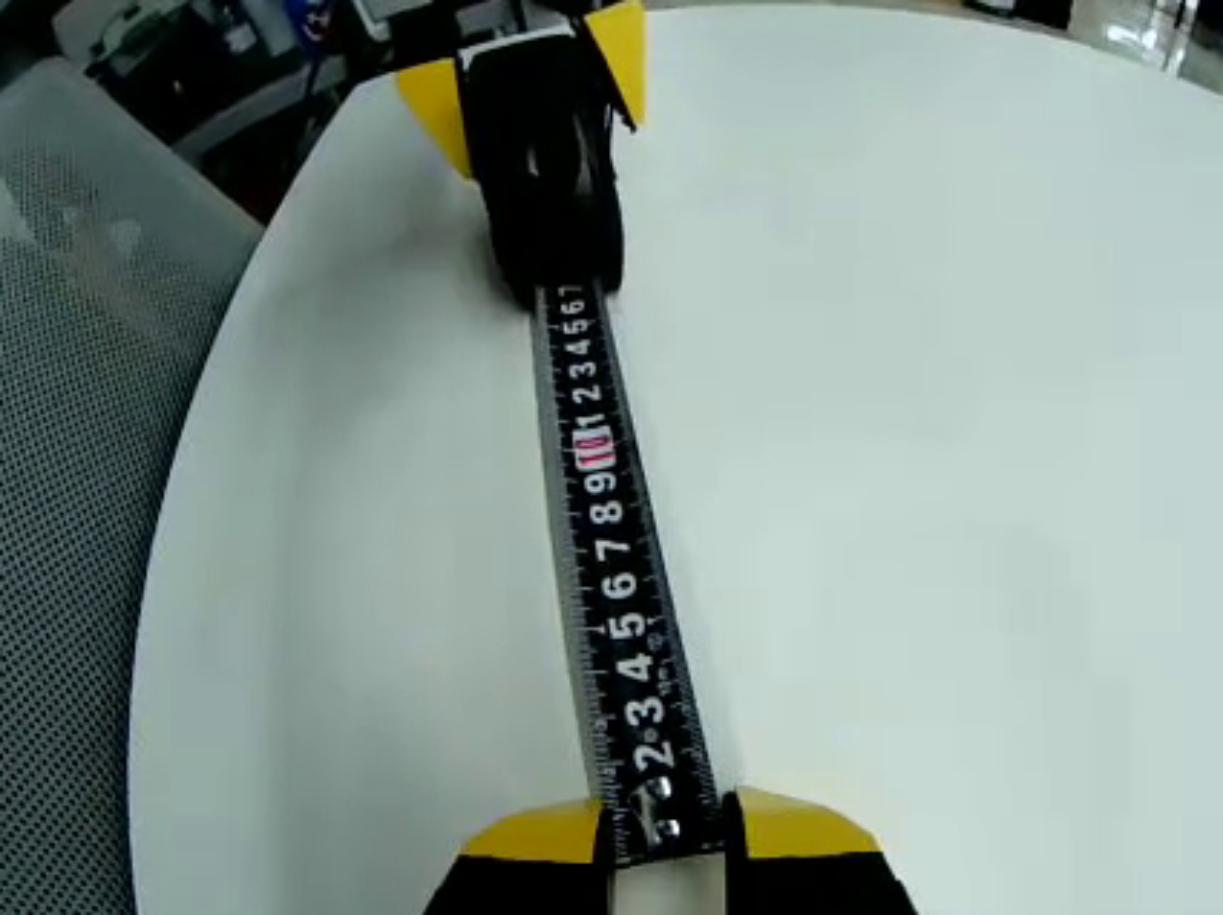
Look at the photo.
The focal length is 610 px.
would the tape measure at pixel (651,775) be more than 4 cm across
(yes/no)
=> no
Checking: how far is the tape measure at pixel (651,775) from my camera right now? Answer in a sentence.
=> Judging by eye, the tape measure at pixel (651,775) is 12.2 cm from the camera.
